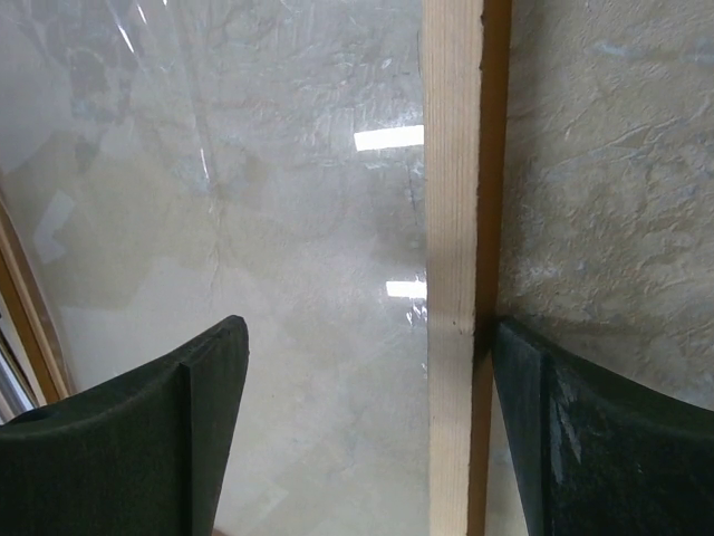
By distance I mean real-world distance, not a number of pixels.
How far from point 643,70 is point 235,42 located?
12.4 centimetres

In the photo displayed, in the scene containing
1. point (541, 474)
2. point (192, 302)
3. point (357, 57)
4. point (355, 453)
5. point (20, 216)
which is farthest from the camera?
point (20, 216)

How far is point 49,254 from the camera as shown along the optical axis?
12.15 inches

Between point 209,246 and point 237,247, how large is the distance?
0.018 metres

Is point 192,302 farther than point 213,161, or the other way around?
point 192,302

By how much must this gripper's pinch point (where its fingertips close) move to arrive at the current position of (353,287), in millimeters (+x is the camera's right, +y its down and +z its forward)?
(-5, -11, 28)

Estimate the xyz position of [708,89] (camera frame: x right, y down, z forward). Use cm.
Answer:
(7.5, -3.8, 10.0)

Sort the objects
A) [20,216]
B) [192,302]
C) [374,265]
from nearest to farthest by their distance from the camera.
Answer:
[374,265] → [192,302] → [20,216]

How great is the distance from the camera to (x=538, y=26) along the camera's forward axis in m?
0.114

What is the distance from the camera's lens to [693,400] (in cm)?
12.5

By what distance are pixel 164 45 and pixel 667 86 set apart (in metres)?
0.167

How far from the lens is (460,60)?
0.114 m

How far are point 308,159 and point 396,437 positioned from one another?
0.114 m

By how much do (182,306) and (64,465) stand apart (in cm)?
19.2

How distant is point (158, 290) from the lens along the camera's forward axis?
252mm

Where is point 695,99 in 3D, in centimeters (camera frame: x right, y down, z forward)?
(7.3, -3.6, 10.2)

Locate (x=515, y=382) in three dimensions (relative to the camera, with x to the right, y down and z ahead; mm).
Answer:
(41, 29, 122)

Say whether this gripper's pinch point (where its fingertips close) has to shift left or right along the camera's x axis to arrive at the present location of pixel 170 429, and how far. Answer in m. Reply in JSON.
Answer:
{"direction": "left", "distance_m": 0.039}

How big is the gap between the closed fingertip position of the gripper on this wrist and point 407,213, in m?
0.037

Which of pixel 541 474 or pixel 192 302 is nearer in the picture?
pixel 541 474

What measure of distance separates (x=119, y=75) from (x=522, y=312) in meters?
0.185

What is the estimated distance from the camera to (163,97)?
19.5 centimetres

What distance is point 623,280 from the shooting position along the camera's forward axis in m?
0.124

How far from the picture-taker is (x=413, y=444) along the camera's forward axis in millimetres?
192

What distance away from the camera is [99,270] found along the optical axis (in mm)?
279

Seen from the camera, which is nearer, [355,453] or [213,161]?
[213,161]

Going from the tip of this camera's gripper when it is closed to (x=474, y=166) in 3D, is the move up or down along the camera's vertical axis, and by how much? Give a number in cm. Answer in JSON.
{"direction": "up", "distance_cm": 4.3}
